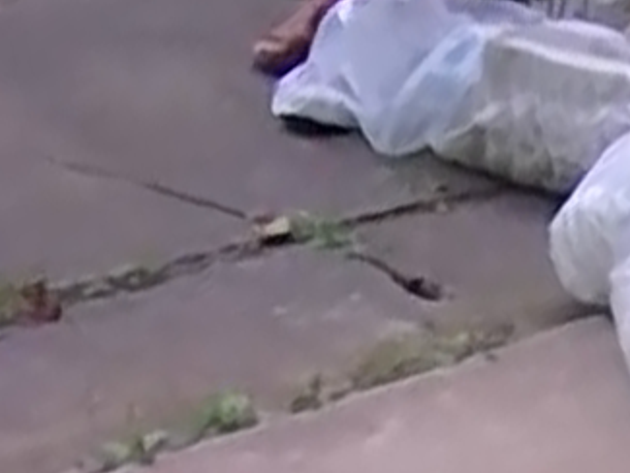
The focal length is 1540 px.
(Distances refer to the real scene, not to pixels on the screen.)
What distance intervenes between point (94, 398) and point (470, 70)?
2.956ft

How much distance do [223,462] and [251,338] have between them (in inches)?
10.20

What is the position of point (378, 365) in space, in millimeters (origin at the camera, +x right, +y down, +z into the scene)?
(73, 146, 1750)

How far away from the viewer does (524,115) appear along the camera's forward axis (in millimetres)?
2311

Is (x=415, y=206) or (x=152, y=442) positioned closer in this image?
(x=152, y=442)

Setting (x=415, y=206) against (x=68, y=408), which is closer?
(x=68, y=408)

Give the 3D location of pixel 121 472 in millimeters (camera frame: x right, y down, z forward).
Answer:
(-190, 231, 1533)

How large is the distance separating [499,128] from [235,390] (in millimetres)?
840

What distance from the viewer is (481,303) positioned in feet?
6.566

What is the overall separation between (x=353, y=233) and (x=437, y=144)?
316 mm

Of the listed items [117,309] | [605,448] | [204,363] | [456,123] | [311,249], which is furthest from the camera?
[456,123]

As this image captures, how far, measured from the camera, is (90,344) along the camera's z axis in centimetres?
182.6

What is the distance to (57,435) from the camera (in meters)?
1.642

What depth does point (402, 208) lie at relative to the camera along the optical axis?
234.7 cm

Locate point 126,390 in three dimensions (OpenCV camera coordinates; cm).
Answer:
(-20.2, 16.5, 167.2)

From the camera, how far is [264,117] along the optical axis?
2.493 meters

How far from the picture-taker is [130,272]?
2037 mm

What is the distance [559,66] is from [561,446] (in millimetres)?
867

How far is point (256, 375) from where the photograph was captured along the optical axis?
1683 mm

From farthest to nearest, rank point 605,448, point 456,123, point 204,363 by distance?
point 456,123 > point 204,363 > point 605,448

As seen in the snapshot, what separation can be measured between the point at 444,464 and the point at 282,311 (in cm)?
43.1

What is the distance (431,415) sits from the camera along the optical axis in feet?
5.322
